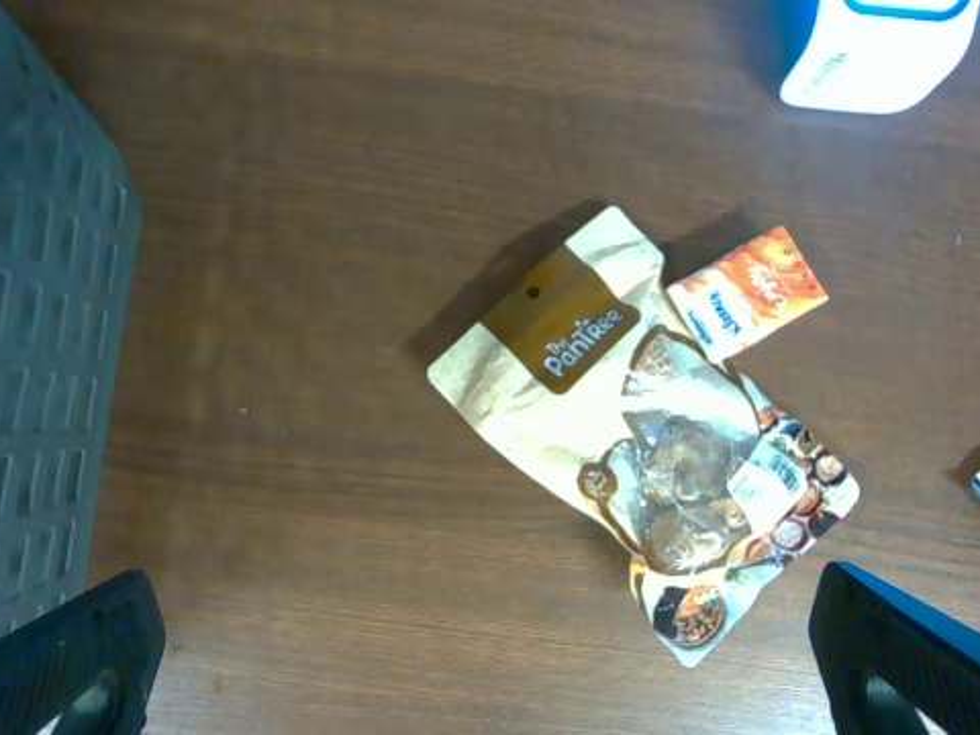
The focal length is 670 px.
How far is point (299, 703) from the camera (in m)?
0.38
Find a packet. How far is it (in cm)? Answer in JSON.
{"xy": [578, 378], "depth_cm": 36.4}
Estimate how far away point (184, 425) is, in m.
0.39
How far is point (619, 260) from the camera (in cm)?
38.9
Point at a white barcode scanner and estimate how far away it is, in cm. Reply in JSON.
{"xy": [887, 43], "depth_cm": 36.8}
